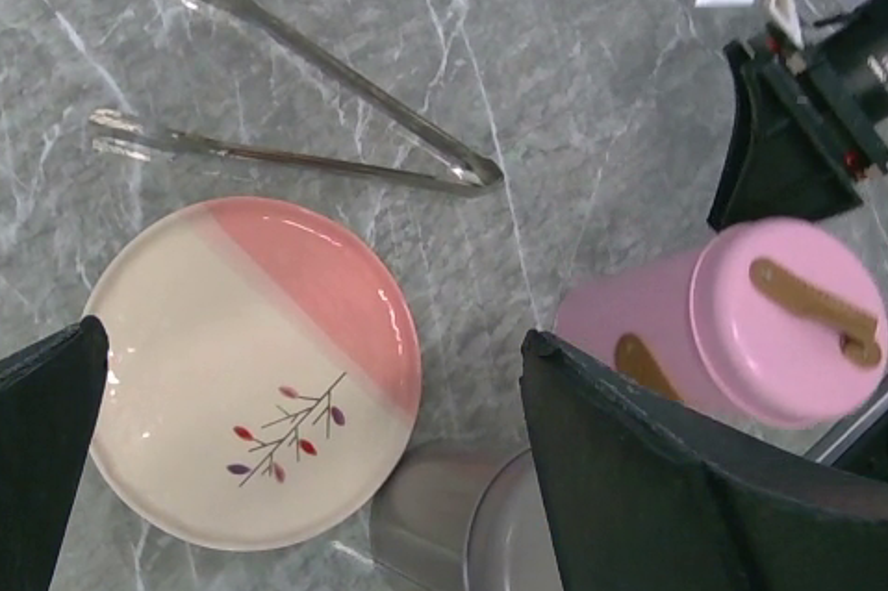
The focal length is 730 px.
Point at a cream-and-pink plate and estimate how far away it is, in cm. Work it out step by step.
Location: (262, 395)
Edge pixels: (247, 198), (261, 549)
Apparent size = sqrt((261 - 247)**2 + (549 - 198)**2) = 351 px
True size ~ 20.9 cm
Distance from the camera = focal length * true size / apparent size = 730 * 20.9 / 351 = 43.5 cm
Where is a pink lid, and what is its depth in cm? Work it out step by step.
Location: (781, 367)
Edge pixels: (767, 221), (812, 424)
Apparent size = sqrt((812 - 767)**2 + (424 - 221)**2) = 208 px
True size ~ 10.3 cm
Distance from the camera = focal length * true size / apparent size = 730 * 10.3 / 208 = 36.1 cm
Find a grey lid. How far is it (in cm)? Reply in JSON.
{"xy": [514, 584], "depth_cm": 29.2}
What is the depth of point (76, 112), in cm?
45.5
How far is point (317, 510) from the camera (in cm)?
43.0
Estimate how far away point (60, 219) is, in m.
0.437
